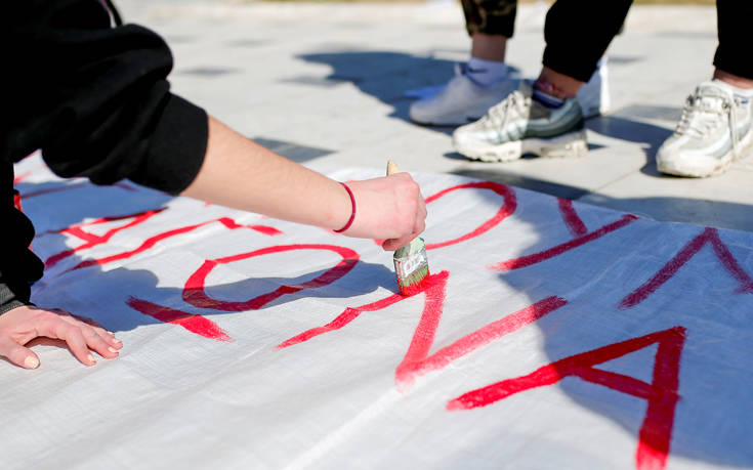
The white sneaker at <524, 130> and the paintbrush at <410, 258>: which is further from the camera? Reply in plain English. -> The white sneaker is farther.
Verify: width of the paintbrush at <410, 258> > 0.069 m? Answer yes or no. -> no
